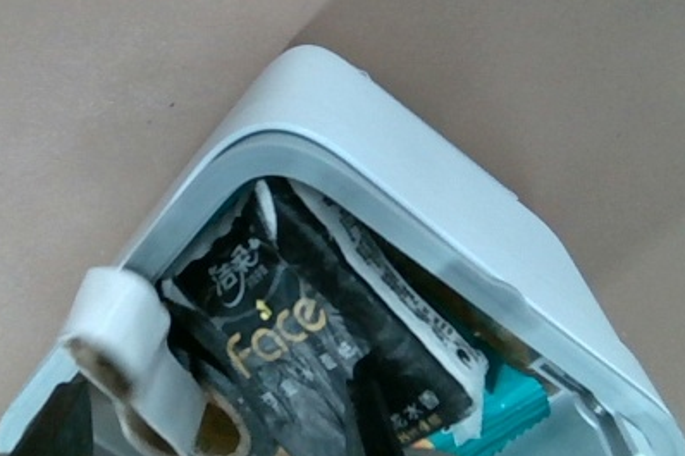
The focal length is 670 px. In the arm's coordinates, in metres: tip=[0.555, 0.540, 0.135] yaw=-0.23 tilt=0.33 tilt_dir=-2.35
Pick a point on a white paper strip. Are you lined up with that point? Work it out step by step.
White paper strip: at (124, 345)
Going straight down, the gripper lands at: (226, 376)
Gap right in the image ≈ -0.017 m
Gap up in the image ≈ 0.025 m
Image right, in the arm's axes = (cos(yaw), sin(yaw)) = (cos(-0.23), sin(-0.23)) = (0.974, -0.228)
Image up, in the arm's axes = (-sin(yaw), cos(yaw)) = (0.228, 0.974)
Move = gap right × image right + gap up × image up = -0.017 × (0.974, -0.228) + 0.025 × (0.228, 0.974) = (-0.011, 0.028) m
New position = tip + move = (0.555, 0.540) + (-0.011, 0.028) = (0.544, 0.568) m
Length of the move = √((-0.011)² + 0.028²) = 0.030 m
Lined up (within 0.02 m)? 0.030 ≥ 0.02, so no
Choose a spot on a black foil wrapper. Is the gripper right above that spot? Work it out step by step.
Black foil wrapper: at (300, 345)
Going straight down, the gripper lands at: (226, 376)
Gap right in the image ≈ 0.020 m
Gap up in the image ≈ 0.013 m
Image right, in the arm's axes = (cos(yaw), sin(yaw)) = (cos(-0.23), sin(-0.23)) = (0.974, -0.228)
Image up, in the arm's axes = (-sin(yaw), cos(yaw)) = (0.228, 0.974)
Move = gap right × image right + gap up × image up = 0.020 × (0.974, -0.228) + 0.013 × (0.228, 0.974) = (0.022, 0.008) m
New position = tip + move = (0.555, 0.540) + (0.022, 0.008) = (0.577, 0.548) m
Length of the move = √(0.022² + 0.008²) = 0.023 m
Lined up (within 0.02 m)? 0.023 ≥ 0.02, so no
